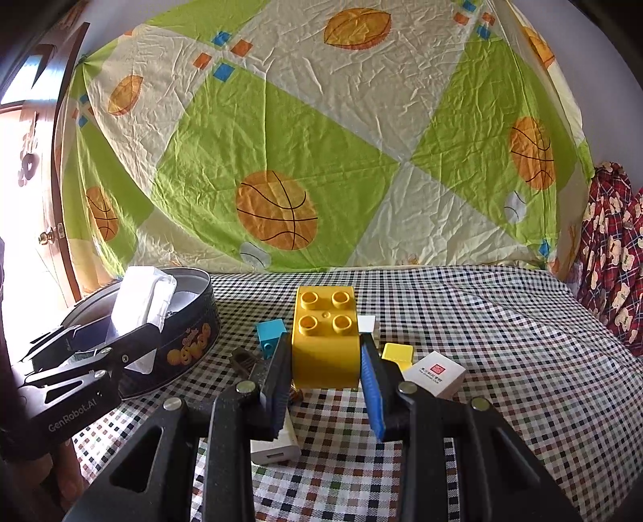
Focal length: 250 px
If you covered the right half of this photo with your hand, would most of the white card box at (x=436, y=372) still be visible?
No.

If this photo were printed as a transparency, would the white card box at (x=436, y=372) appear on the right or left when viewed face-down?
Left.

